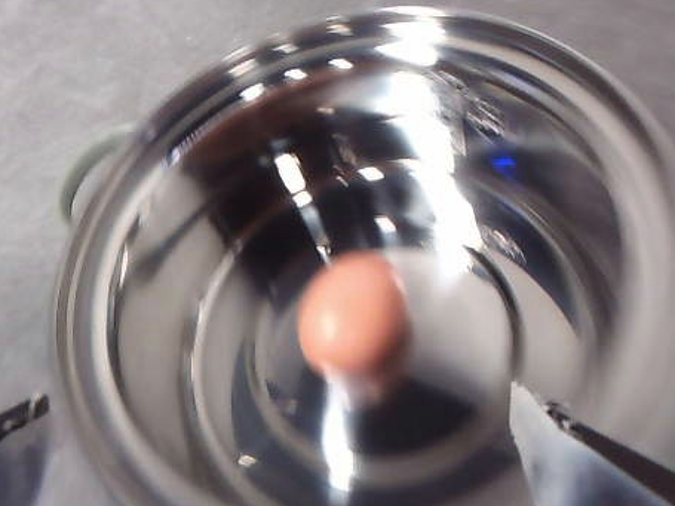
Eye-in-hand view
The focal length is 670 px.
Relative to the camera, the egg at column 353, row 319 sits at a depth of 11 inches.
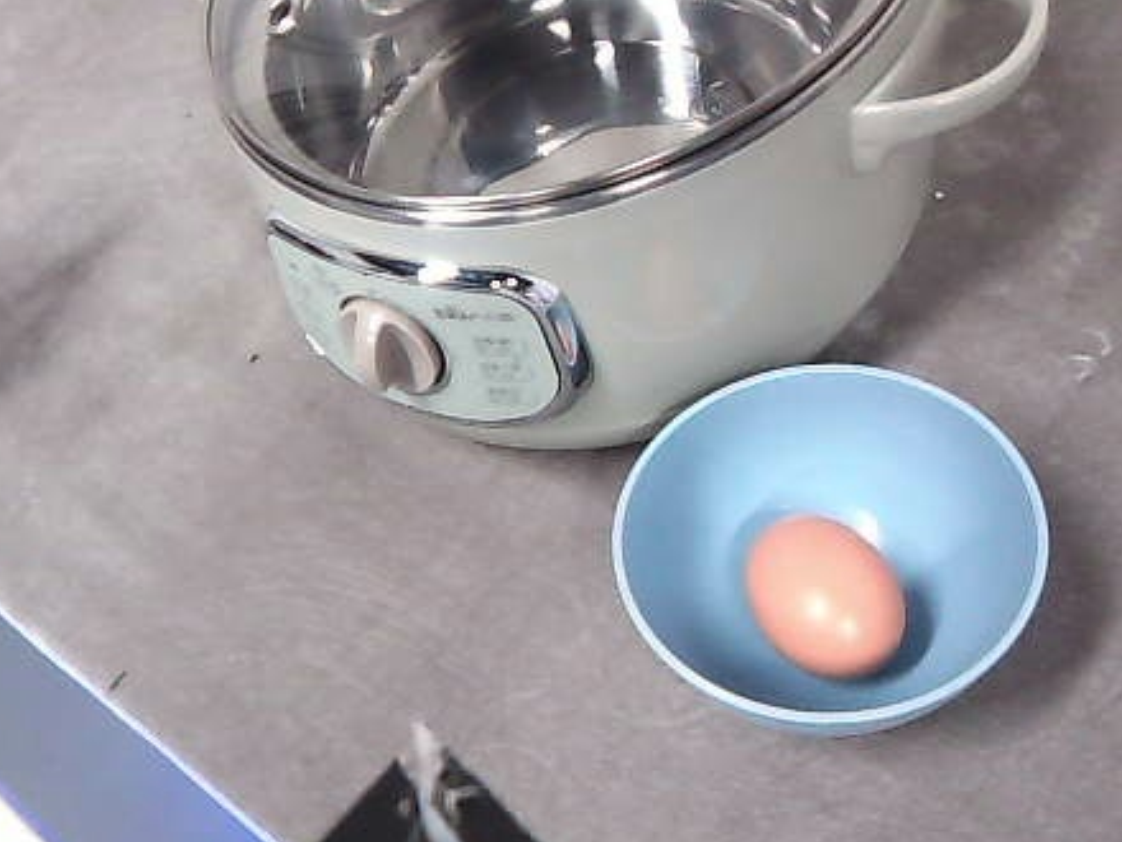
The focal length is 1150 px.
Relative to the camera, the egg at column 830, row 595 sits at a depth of 14 inches.
